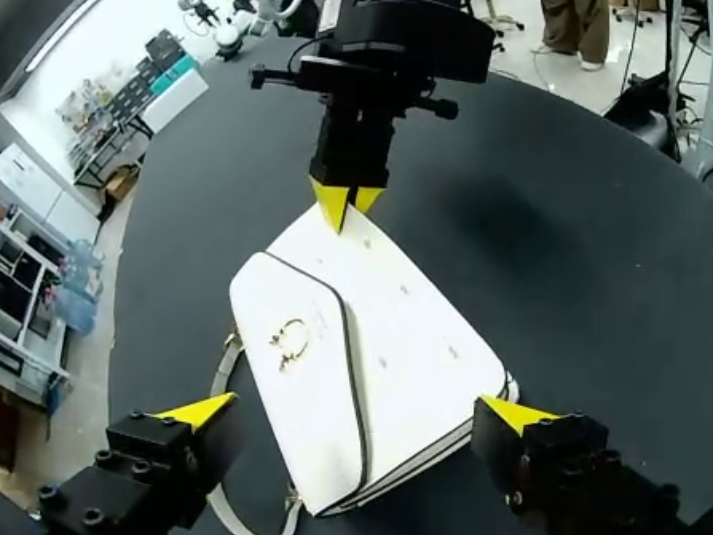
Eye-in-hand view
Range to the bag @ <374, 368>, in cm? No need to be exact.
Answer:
17cm
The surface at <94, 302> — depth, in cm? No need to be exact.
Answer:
256cm
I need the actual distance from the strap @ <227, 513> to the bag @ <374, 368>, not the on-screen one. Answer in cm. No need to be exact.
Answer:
19cm
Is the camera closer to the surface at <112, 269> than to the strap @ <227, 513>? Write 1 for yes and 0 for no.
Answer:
0
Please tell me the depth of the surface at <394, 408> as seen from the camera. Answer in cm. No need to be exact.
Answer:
16cm
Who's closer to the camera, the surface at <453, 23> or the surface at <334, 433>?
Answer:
the surface at <453, 23>
